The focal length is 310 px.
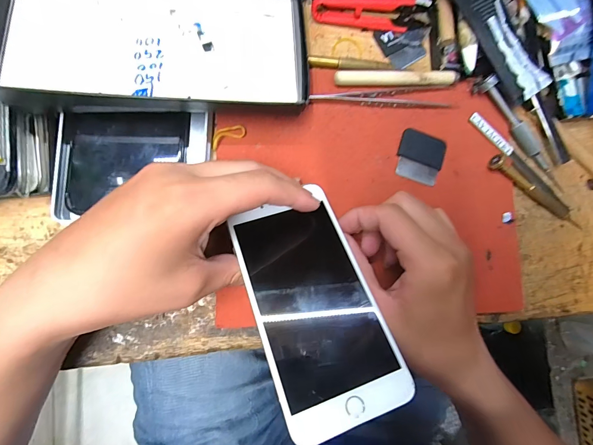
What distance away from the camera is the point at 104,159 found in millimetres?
220

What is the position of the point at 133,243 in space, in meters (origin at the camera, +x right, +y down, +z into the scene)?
(-0.076, 0.010, 0.146)

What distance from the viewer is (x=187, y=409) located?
11.88 inches

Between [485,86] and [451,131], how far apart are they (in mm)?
46

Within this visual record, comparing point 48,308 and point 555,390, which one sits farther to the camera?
point 555,390

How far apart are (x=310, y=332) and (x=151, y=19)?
23.6cm

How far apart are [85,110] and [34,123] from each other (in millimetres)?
36

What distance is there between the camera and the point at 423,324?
0.193 metres

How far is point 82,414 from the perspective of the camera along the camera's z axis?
2.712ft

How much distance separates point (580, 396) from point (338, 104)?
544mm

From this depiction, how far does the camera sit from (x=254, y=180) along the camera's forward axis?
0.169 metres

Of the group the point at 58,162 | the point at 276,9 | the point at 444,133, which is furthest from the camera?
the point at 444,133

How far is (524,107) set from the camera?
0.286 meters

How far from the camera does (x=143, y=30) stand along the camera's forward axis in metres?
0.214

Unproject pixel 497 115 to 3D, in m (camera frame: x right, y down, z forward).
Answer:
(0.177, -0.094, 0.273)

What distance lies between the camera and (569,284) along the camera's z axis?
279 mm

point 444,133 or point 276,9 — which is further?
point 444,133

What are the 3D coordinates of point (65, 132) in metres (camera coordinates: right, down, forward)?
(-0.159, -0.062, 0.215)

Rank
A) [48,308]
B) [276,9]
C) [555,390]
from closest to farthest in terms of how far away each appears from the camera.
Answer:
[48,308] → [276,9] → [555,390]

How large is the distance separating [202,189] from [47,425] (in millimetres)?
1040

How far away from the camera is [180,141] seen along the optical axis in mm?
232

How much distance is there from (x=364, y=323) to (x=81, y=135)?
0.230 m
